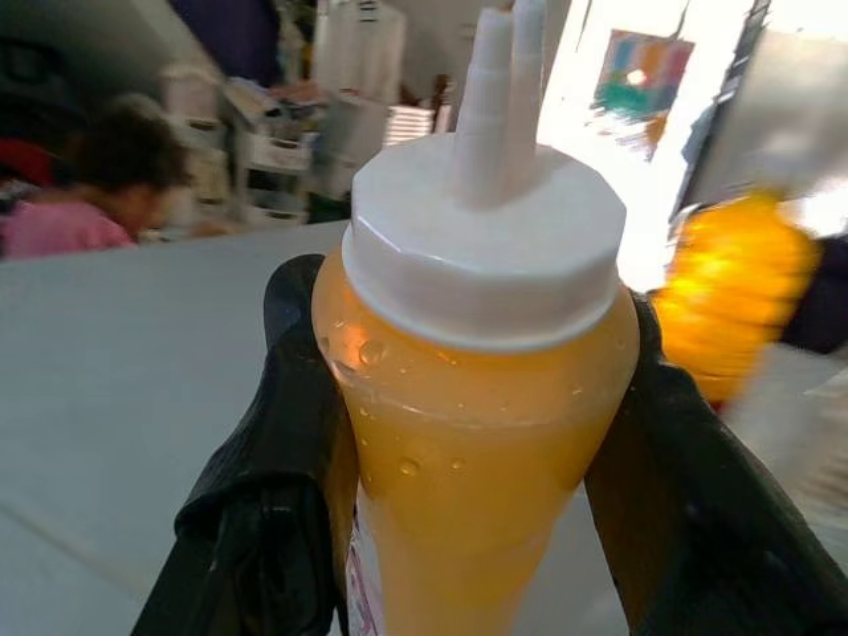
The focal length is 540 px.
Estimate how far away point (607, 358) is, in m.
0.066
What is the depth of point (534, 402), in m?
0.061
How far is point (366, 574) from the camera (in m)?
0.096
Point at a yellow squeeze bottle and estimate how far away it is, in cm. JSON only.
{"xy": [475, 317], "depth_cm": 5.7}
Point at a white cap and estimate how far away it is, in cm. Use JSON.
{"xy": [510, 272], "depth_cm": 5.5}
